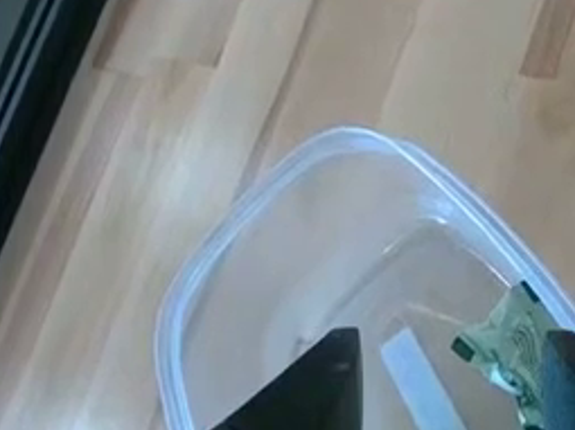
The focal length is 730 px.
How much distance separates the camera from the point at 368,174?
0.228m

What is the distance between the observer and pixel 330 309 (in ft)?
0.727

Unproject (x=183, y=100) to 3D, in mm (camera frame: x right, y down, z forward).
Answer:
(-40, -45, 297)

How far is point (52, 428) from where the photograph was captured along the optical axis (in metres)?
0.291

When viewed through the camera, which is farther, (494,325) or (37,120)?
(37,120)

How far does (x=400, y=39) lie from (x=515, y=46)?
0.137ft

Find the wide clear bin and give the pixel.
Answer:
(264, 262)

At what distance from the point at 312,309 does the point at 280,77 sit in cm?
8.8

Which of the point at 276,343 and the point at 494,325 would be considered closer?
the point at 494,325

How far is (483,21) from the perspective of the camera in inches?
8.53

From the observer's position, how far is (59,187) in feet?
1.098

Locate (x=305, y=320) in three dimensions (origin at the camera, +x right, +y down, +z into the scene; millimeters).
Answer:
(6, 33, 227)

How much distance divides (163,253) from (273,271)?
2.19 inches

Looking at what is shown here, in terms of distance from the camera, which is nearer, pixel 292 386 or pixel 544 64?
pixel 292 386

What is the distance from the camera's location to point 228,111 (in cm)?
27.8

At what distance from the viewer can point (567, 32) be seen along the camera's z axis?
0.197m

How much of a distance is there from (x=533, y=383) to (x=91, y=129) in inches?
9.41

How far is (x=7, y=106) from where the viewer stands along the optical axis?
35.1 cm
